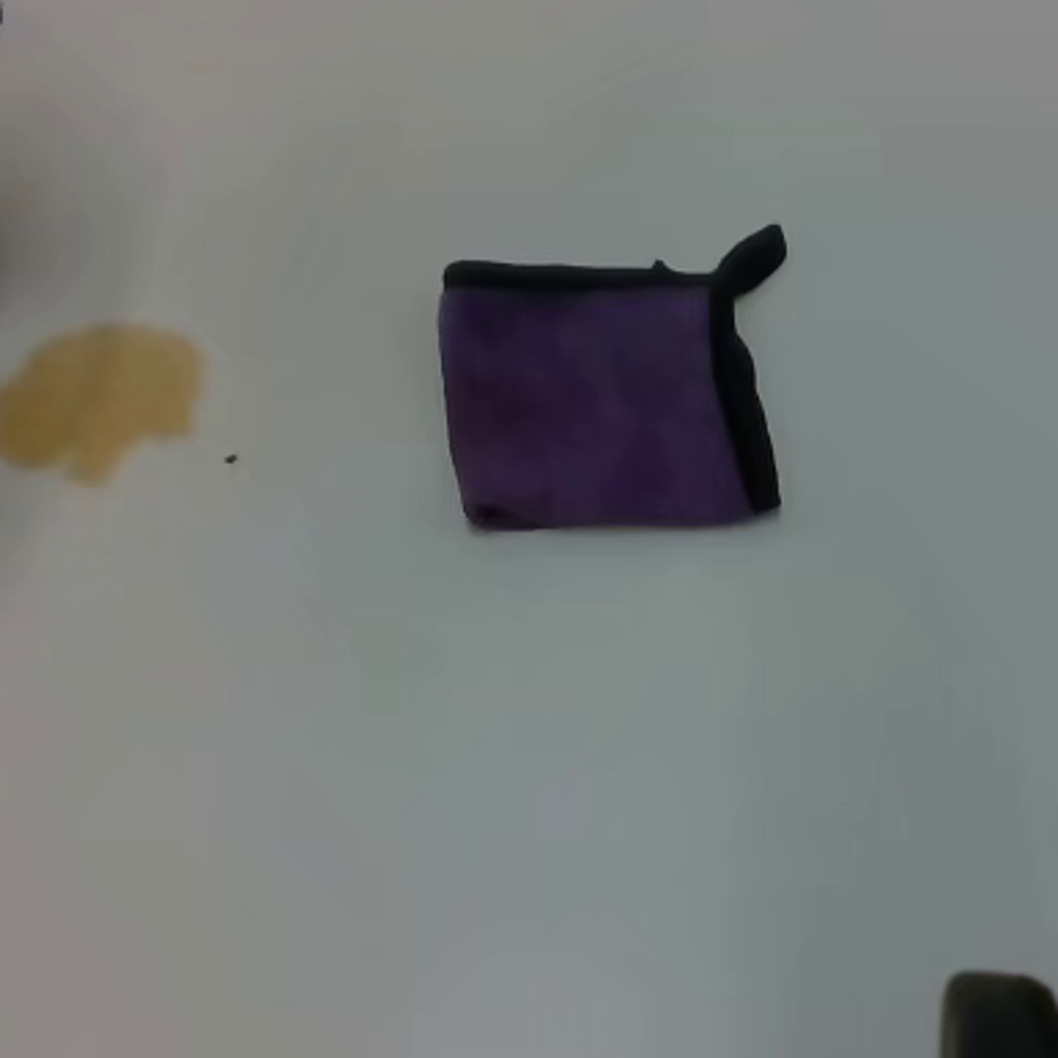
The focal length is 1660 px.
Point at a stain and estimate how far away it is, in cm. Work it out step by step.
Location: (89, 404)
Opposite edges: (14, 375), (191, 427)
Span in the image = sqrt((191 - 14)**2 + (427 - 375)**2) = 184 px
Physical span ~ 7.0 cm
Depth = focal length * physical span / span in the image = 1660 * 7.0 / 184 = 63.2 cm
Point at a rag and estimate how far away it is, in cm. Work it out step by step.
Location: (609, 404)
Opposite edges: (445, 381), (755, 376)
Span in the image = sqrt((755 - 445)**2 + (381 - 376)**2) = 310 px
Physical span ~ 11.1 cm
Depth = focal length * physical span / span in the image = 1660 * 11.1 / 310 = 59.4 cm
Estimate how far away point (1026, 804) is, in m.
0.525
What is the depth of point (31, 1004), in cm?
48.8
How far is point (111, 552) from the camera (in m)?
0.571
